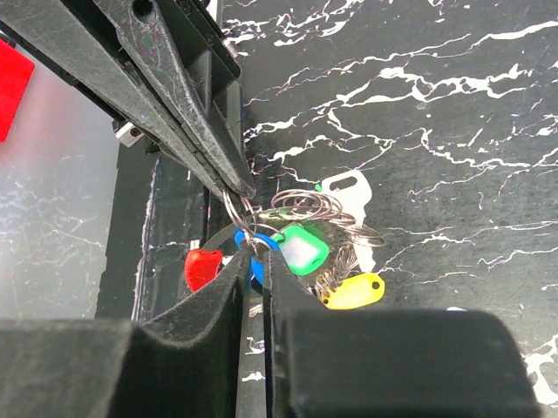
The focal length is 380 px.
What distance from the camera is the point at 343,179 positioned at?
32.2 centimetres

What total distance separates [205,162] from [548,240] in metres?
0.232

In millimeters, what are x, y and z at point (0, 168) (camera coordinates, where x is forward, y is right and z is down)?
(553, -414, -60)

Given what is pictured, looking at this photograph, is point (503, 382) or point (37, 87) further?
point (37, 87)

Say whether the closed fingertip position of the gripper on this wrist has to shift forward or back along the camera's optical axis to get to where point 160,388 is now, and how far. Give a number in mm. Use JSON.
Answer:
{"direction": "back", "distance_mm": 104}

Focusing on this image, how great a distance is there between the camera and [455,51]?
0.321 meters

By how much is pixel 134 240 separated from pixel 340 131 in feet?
0.770

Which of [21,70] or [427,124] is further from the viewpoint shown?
[21,70]

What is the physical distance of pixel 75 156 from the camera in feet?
1.588

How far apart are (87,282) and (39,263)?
0.092 metres

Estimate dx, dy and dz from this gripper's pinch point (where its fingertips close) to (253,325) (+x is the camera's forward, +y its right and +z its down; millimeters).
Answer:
(159, -12, 76)

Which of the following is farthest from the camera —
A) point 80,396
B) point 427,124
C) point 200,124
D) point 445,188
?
point 427,124

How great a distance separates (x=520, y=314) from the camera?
23.9cm

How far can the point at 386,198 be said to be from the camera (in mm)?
301

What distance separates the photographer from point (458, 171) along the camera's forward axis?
11.26 inches

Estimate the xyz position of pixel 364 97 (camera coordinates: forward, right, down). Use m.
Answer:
(0.342, 0.077, -0.100)

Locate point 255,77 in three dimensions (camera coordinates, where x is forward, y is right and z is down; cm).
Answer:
(40.5, -2.6, -14.0)

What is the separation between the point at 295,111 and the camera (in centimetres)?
36.8

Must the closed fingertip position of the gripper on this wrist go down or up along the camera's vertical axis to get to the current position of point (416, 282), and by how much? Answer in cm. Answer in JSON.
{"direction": "down", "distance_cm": 3.4}

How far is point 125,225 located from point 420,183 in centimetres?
29.8

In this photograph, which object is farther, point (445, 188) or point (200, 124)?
point (445, 188)

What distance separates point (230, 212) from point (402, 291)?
17.2 centimetres

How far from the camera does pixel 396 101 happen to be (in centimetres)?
32.8

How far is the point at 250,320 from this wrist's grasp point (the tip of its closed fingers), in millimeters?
178

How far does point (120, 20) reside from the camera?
0.139 m

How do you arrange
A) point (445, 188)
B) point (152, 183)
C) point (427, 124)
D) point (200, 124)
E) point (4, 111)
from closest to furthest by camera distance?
point (200, 124), point (445, 188), point (427, 124), point (152, 183), point (4, 111)
